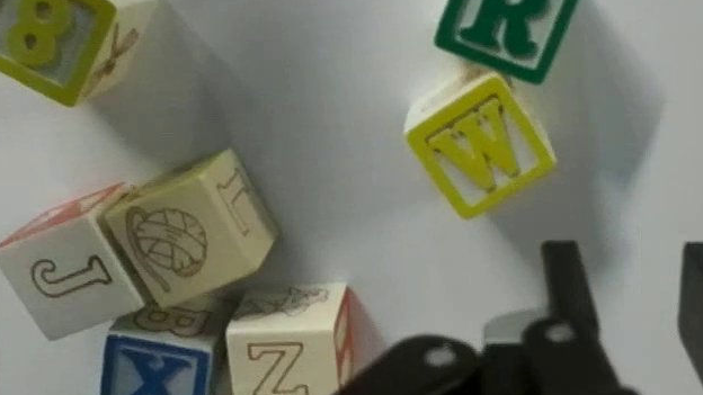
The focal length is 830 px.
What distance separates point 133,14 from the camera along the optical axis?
0.23 meters

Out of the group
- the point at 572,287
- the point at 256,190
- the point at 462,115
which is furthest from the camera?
the point at 256,190

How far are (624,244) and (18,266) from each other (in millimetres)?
176

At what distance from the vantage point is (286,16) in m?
0.24

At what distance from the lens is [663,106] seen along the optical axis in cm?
23.5

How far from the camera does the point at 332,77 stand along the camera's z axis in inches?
9.74

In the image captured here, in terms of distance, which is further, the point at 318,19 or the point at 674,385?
the point at 674,385

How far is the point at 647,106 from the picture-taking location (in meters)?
0.24

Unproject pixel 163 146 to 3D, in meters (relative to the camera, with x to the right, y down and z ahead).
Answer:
(-0.055, -0.015, 0.262)

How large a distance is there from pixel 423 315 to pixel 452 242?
2.7 cm

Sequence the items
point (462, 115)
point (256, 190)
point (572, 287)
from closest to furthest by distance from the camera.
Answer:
1. point (572, 287)
2. point (462, 115)
3. point (256, 190)

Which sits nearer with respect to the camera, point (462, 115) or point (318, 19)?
point (462, 115)

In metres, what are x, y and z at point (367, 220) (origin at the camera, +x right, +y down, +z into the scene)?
(0.006, 0.007, 0.260)

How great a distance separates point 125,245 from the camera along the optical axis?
23.8 cm

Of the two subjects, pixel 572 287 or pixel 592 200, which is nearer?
pixel 572 287

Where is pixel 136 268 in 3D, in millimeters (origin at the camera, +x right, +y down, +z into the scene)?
(-58, 20, 240)

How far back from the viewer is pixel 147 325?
0.830ft

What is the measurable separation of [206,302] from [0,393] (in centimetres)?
8.2

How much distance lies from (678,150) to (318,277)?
0.392 ft

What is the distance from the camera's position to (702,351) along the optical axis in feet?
0.48

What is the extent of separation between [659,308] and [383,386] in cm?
17.3

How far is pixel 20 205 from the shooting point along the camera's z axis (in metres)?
0.27
